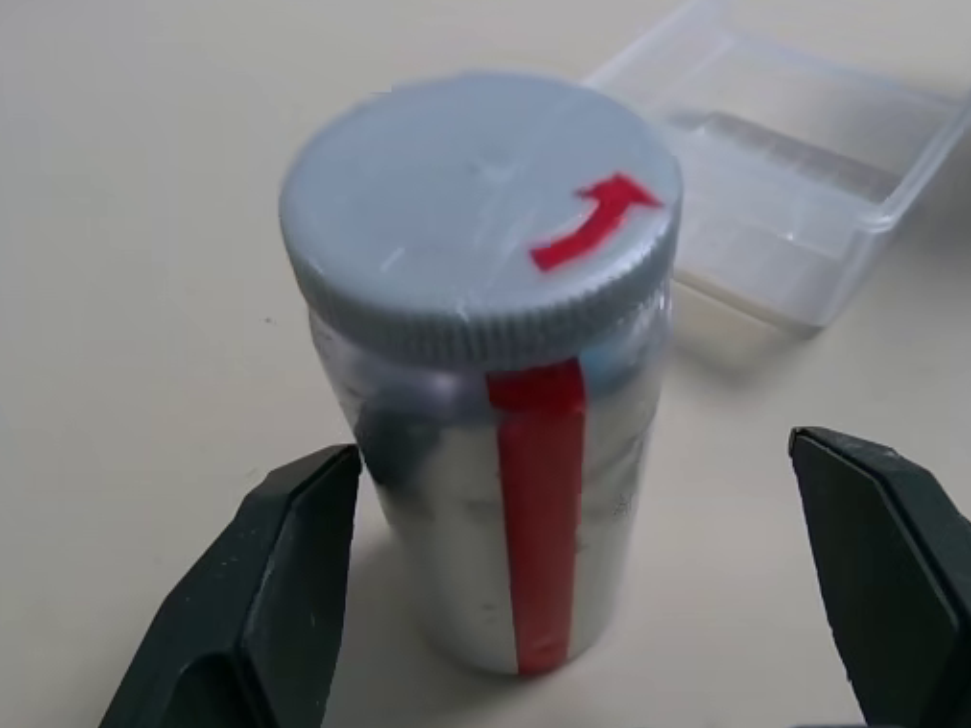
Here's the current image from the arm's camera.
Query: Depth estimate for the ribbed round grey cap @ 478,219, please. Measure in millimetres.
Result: 89 millimetres
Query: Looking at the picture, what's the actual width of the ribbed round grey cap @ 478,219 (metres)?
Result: 0.048 metres
